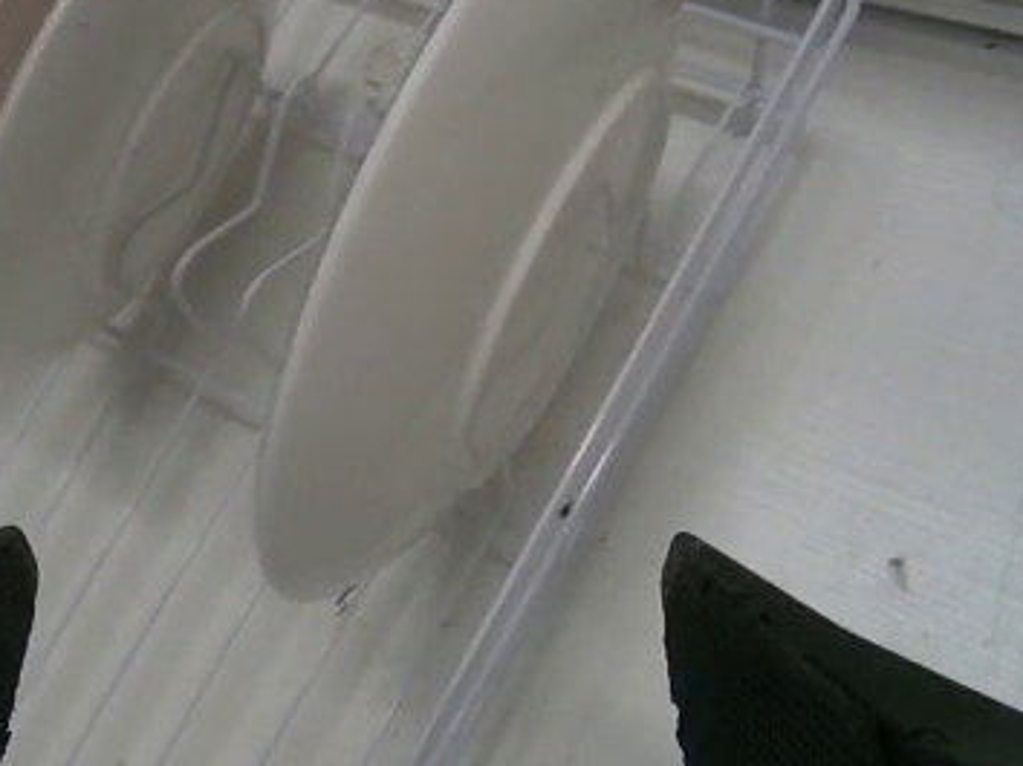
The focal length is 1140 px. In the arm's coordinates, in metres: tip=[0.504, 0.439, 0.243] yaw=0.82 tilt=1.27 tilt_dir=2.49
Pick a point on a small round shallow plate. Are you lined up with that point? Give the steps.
Small round shallow plate: pixel (137, 88)
Spot straight below the gripper: (587, 739)
Offset right in the image ≈ -0.091 m
Offset up in the image ≈ 0.158 m
Image right, in the arm's axes = (cos(yaw), sin(yaw)) = (cos(0.82), sin(0.82)) = (0.682, 0.731)
Image up, in the arm's axes = (-sin(yaw), cos(yaw)) = (-0.731, 0.682)
Move = offset right * image right + offset up * image up = -0.091 * (0.682, 0.731) + 0.158 * (-0.731, 0.682) = (-0.178, 0.041) m
Goal = tip + move = (0.504, 0.439) + (-0.178, 0.041) = (0.326, 0.480) m
Distance to move = sqrt((-0.178)^2 + 0.041^2) = 0.183 m
Lined up (within 0.02 m)? 0.183 >= 0.02, so no
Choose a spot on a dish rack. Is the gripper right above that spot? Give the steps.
Dish rack: pixel (232, 764)
Spot straight below the gripper: (587, 739)
Offset right in the image ≈ -0.120 m
Offset up in the image ≈ -0.004 m
Image right, in the arm's axes = (cos(yaw), sin(yaw)) = (cos(0.82), sin(0.82)) = (0.682, 0.731)
Image up, in the arm's axes = (-sin(yaw), cos(yaw)) = (-0.731, 0.682)
Move = offset right * image right + offset up * image up = -0.120 * (0.682, 0.731) + (-0.004) * (-0.731, 0.682) = (-0.079, -0.090) m
Goal = tip + move = (0.504, 0.439) + (-0.079, -0.090) = (0.425, 0.349) m
Distance to move = sqrt((-0.079)^2 + (-0.090)^2) = 0.120 m
Lined up (within 0.02 m)? 0.120 >= 0.02, so no
